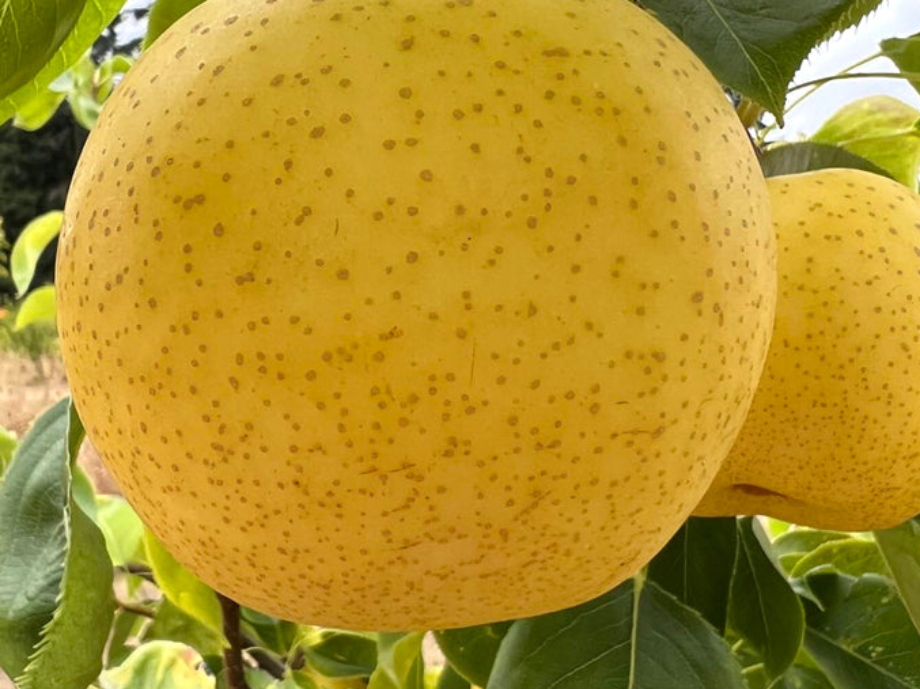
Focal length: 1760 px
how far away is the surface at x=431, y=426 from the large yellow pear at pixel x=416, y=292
17mm
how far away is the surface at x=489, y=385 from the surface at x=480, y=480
13mm
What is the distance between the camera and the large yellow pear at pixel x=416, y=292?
218mm
